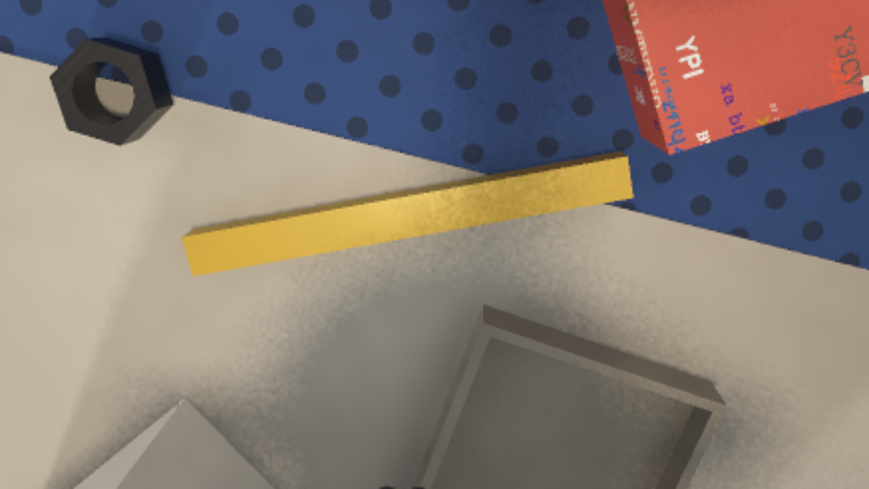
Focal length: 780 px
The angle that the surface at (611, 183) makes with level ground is 0 deg.
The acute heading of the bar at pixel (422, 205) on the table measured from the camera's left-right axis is 11 deg.
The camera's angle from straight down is 16 deg.
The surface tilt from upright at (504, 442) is 90 deg.
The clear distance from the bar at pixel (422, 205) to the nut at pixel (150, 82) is 0.023 m.
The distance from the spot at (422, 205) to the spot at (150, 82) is 0.061 m.
